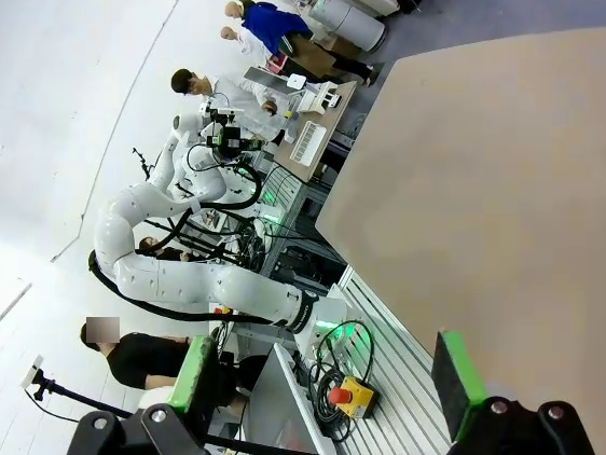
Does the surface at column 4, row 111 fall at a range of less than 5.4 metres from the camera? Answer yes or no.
Yes.
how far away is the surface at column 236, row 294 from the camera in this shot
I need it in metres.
Approximately 0.970 metres.
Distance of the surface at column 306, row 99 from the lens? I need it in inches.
Approximately 94.8 inches.
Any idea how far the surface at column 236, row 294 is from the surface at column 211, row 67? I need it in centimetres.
Approximately 362.6 centimetres.
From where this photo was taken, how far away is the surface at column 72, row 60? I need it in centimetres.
Approximately 350.5 centimetres.
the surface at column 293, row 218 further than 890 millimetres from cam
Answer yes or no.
Yes.
